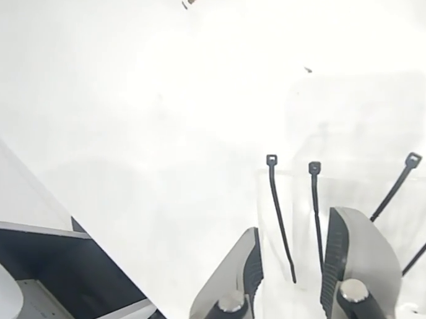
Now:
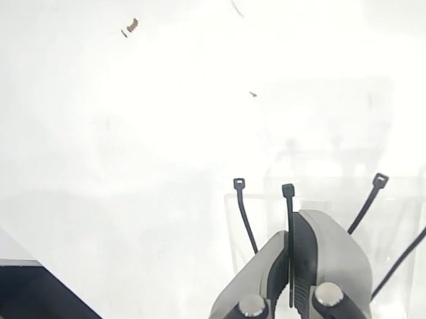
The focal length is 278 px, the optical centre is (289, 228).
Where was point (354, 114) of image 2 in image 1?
[392, 98]
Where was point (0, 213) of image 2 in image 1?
[51, 181]
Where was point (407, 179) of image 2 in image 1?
out of view
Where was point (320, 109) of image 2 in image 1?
[358, 92]
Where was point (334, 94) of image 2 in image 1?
[373, 78]
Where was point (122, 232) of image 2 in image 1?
[157, 205]
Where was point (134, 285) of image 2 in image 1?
[164, 256]
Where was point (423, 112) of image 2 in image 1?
out of view
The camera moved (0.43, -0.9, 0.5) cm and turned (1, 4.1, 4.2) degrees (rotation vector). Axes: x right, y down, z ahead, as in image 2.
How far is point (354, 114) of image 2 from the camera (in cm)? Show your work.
Same point in image 1: (392, 98)
Lens distortion: small
With the camera's turn undone = (392, 98) rotated by (-1, -4.1, -4.2) degrees = (360, 100)
Shift in y = 100 - 114 = -14 px
Pixels from centre = 100 - 228 = -128 px
Depth = (focal length * move down - pixels from centre * move ahead) / shift = (278 * (-0.9) - (-128) * 0.5) / (-14) = (-250.2 - (-64)) / (-14) = -186.2 / (-14) = 13.3 cm
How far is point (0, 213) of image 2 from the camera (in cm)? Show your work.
Same point in image 1: (51, 181)
Lens distortion: small
With the camera's turn undone = (51, 181) rotated by (-1, -4.1, -4.2) degrees = (12, 202)
Shift in x = 12 - 0 = 12 px
Pixels from centre = 12 - 289 = -277 px
Depth = (focal length * move right - pixels from centre * move ahead) / shift = (278 * 0.43 - (-277) * 0.5) / 12 = (119.54 - (-138.5)) / 12 = 258.04 / 12 = 21.5 cm
